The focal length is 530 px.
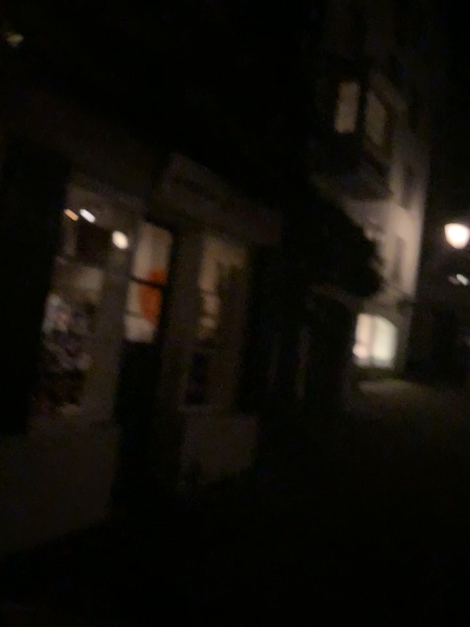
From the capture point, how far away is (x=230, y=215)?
15.5 ft

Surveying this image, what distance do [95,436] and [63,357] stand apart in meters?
0.61

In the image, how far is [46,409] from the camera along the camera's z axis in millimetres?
3488

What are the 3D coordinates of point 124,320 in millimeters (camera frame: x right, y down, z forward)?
(-882, 114, 4281)

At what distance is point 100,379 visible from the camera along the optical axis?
4023 millimetres

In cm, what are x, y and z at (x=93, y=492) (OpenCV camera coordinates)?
(-101, 132, 379)

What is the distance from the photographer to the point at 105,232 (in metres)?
3.84

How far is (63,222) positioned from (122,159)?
68 cm

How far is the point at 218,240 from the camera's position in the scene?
15.7 ft

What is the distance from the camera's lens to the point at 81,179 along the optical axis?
139 inches

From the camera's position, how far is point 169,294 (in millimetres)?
4723

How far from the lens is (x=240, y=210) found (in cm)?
476

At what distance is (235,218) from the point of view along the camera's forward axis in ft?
15.7

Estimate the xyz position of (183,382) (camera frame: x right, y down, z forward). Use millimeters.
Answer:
(-453, 676, 4758)
